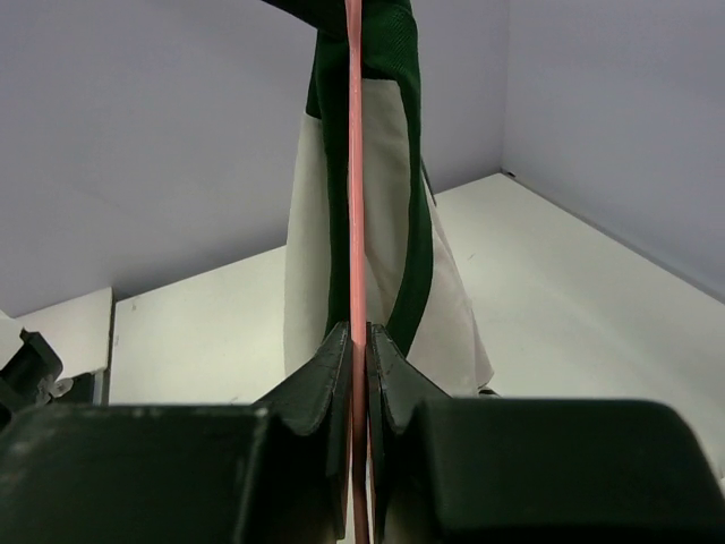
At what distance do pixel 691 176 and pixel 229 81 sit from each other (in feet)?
1.976

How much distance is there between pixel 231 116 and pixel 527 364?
511mm

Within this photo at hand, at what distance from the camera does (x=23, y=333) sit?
412mm

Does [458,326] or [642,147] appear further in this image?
[642,147]

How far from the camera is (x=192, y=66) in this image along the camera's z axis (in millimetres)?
584

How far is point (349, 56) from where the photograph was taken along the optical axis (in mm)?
175

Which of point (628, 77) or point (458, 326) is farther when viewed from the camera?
point (628, 77)

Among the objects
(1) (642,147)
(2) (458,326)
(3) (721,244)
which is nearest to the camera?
(2) (458,326)

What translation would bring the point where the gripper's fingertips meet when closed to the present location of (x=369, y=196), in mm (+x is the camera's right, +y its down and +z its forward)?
(5, -55, 60)

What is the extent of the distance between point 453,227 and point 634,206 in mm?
255

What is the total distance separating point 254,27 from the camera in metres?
0.587

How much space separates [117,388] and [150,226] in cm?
25.1

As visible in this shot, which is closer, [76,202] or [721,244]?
[721,244]

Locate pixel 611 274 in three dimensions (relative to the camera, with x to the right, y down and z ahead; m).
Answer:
(0.331, 0.006, 0.580)

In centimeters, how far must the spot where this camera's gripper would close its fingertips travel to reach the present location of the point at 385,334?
2.0

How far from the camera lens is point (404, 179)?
211mm

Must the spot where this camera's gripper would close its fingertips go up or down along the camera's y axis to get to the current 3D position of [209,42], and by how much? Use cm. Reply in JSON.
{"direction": "up", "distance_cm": 31.7}

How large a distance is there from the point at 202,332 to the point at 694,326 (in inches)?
23.50

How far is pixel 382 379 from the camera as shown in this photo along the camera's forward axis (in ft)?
0.308

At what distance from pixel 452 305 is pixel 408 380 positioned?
0.162m

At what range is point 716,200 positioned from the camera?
0.513 m

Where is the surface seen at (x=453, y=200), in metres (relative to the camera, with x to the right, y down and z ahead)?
(0.167, -0.123, 0.786)

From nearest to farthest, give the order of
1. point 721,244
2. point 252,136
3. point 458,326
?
point 458,326 < point 721,244 < point 252,136

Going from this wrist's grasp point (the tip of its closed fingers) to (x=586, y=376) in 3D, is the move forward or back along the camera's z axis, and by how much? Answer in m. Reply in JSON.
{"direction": "forward", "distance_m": 0.313}

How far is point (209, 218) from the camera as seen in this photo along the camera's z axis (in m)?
0.704

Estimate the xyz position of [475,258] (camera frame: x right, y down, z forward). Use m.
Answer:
(0.169, -0.016, 0.646)

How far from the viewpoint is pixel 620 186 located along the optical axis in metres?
0.632
